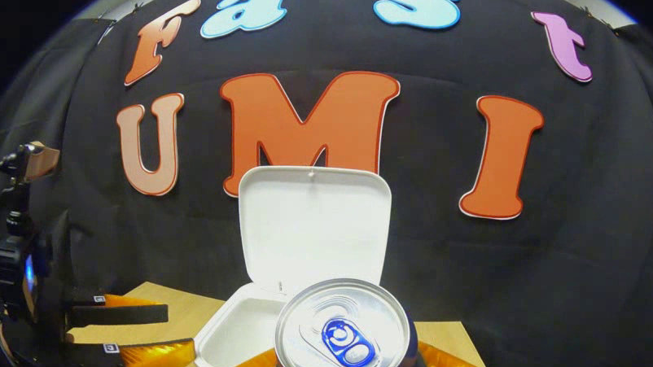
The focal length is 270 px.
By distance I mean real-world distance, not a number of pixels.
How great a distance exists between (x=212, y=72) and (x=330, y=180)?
1.522 ft

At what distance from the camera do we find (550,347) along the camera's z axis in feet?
1.094

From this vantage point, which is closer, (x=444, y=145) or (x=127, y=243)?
(x=444, y=145)

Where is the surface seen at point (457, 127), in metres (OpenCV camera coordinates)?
(0.244, -0.133, 0.443)

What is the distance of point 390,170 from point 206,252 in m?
0.502

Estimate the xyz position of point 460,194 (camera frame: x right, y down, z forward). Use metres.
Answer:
(0.258, 0.014, 0.458)

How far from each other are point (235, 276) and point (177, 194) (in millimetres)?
281

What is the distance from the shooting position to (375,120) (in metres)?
0.459

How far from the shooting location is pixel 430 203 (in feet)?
1.560

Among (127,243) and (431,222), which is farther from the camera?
(127,243)

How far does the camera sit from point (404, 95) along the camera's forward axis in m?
0.449

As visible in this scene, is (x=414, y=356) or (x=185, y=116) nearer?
(x=414, y=356)

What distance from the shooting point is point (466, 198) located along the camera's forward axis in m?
0.452

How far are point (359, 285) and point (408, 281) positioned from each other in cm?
48.0

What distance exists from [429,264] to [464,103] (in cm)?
38.7

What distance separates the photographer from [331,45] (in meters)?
0.472

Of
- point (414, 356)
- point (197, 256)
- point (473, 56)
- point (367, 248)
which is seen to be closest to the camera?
point (414, 356)

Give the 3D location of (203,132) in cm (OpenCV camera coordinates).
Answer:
(-27.5, -14.3, 53.6)

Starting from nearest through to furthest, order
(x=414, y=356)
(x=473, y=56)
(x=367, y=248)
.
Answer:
(x=414, y=356), (x=367, y=248), (x=473, y=56)

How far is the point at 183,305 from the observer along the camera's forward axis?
22.34 inches

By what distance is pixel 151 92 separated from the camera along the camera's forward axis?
0.545m

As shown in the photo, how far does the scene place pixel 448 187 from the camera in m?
0.461

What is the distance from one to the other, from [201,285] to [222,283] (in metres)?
0.080
